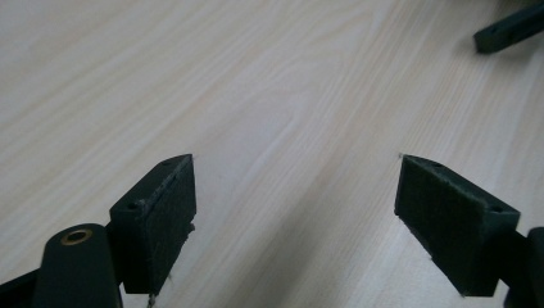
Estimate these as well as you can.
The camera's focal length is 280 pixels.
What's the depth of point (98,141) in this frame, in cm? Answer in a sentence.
That's 17.4 cm.
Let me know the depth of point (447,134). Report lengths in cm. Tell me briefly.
Maybe 17.9 cm.
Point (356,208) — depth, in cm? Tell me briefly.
About 15.7 cm from the camera.
